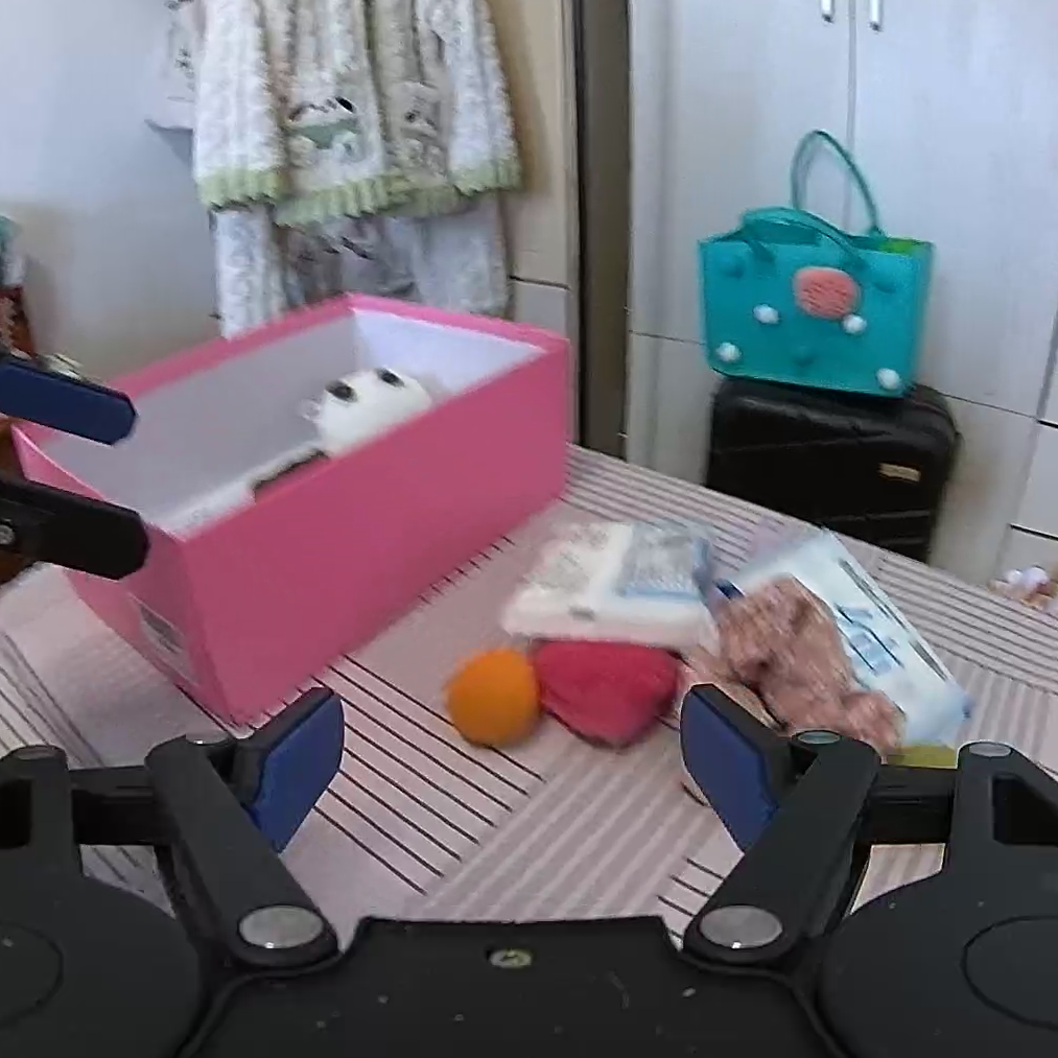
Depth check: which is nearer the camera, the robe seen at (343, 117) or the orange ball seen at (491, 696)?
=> The orange ball
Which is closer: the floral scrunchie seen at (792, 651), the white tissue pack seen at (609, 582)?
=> The floral scrunchie
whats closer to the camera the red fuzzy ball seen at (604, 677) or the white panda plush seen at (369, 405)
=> The red fuzzy ball
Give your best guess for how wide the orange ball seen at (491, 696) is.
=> 0.043 m
